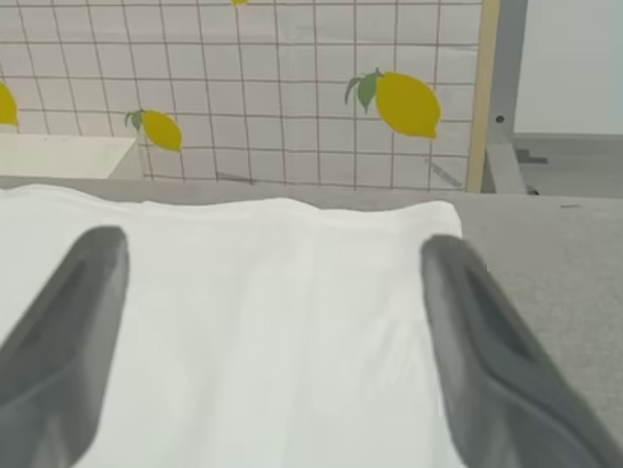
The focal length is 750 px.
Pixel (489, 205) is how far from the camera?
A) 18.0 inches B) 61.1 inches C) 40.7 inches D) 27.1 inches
A)
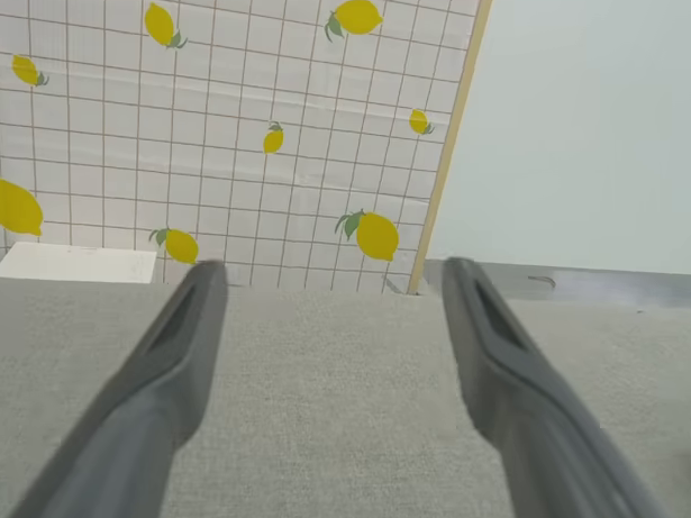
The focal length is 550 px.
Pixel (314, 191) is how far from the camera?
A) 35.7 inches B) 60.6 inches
A)
